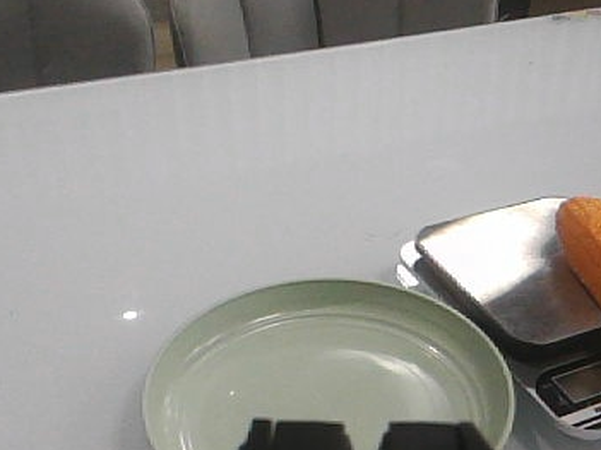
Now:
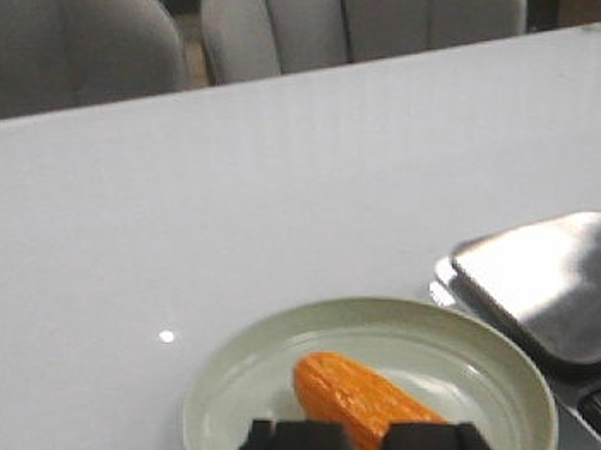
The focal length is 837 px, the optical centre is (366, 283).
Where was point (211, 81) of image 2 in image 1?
[179, 62]
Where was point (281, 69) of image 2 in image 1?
[251, 51]
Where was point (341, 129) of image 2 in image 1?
[310, 112]
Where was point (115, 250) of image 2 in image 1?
[79, 231]
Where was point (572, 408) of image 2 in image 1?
[530, 387]
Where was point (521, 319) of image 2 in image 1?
[483, 301]
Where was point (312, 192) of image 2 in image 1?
[279, 175]
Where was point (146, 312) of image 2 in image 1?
[110, 292]
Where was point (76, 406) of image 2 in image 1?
[37, 385]
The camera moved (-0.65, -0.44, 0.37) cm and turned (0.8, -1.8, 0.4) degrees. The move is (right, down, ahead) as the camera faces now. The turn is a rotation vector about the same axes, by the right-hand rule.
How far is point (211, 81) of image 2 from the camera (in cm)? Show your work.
Match in image 1: (179, 62)
Lens distortion: small
Without the rotation = (179, 62) rotated by (-0.8, 1.8, -0.4) degrees = (206, 77)
Shift in x = 206 - 211 = -5 px, too small to triangulate
Depth ~ 111.2 cm
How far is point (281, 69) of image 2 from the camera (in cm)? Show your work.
Match in image 1: (251, 51)
Lens distortion: small
Without the rotation = (251, 51) rotated by (-0.8, 1.8, -0.4) degrees = (277, 65)
Shift in x = 277 - 281 = -4 px, too small to triangulate
Depth ~ 120.6 cm
